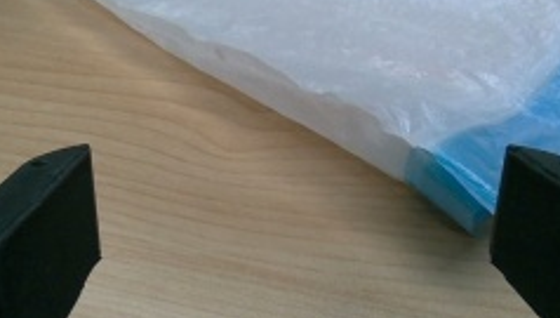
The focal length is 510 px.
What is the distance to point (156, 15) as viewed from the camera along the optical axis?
0.844 feet

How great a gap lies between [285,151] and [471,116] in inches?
2.68

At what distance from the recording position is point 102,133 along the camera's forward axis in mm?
217

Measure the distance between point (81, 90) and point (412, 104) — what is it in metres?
0.156

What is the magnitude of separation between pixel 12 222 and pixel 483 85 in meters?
0.189

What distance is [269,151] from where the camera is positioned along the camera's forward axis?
0.200 meters

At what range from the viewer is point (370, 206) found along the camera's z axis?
179 millimetres

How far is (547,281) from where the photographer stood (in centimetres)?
8.8

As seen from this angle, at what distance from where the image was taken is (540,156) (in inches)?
3.67

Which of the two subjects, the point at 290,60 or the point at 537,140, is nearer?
the point at 537,140

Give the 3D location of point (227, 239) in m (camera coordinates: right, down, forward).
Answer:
(-0.018, 0.027, 0.174)

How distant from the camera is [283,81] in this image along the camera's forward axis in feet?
0.640

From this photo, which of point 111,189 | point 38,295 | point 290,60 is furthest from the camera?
point 290,60

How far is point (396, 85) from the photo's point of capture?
0.707 feet

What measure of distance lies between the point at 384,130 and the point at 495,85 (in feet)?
0.230

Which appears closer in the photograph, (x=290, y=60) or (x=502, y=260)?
(x=502, y=260)

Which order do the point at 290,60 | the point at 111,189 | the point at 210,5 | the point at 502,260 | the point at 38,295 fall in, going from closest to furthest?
the point at 38,295
the point at 502,260
the point at 111,189
the point at 290,60
the point at 210,5

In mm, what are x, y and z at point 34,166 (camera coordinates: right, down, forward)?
(-43, 1, 88)

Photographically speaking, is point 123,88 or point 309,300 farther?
point 123,88

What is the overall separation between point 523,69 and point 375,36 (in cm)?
6.7

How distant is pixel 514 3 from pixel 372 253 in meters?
0.159

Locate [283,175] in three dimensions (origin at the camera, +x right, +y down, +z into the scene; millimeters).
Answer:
(1, 6, 191)

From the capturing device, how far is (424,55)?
23.0 cm
